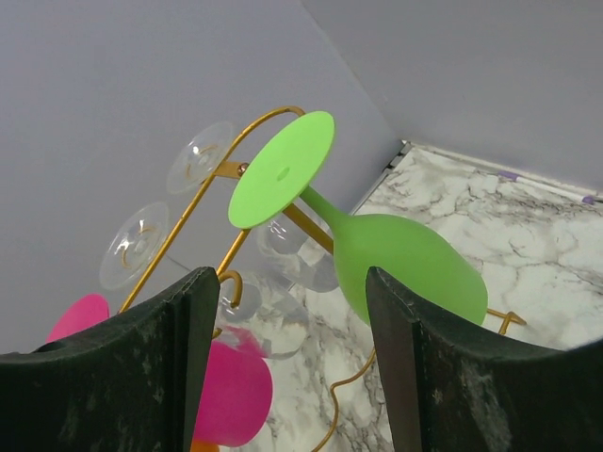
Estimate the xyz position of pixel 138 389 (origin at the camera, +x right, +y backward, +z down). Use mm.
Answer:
(-36, -80, 35)

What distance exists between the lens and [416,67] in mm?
481

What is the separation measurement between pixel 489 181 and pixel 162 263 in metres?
0.502

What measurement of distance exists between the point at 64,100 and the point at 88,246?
7.83 inches

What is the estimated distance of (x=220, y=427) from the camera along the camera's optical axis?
0.296 meters

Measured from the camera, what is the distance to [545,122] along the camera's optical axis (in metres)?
0.397

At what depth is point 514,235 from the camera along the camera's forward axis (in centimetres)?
45.1

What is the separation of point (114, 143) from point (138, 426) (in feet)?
1.621

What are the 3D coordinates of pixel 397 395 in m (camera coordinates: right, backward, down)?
(0.025, -0.100, 0.046)

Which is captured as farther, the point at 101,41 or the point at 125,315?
the point at 101,41

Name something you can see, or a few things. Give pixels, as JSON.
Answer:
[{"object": "green wine glass", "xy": [396, 255]}]

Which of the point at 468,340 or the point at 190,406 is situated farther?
the point at 190,406

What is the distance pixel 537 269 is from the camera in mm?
414

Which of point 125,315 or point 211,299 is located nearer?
point 125,315

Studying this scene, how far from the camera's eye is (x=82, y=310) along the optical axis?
0.249 meters

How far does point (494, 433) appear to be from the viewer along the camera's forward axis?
0.054 m

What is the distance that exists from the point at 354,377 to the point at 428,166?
0.350 m

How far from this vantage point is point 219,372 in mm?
294
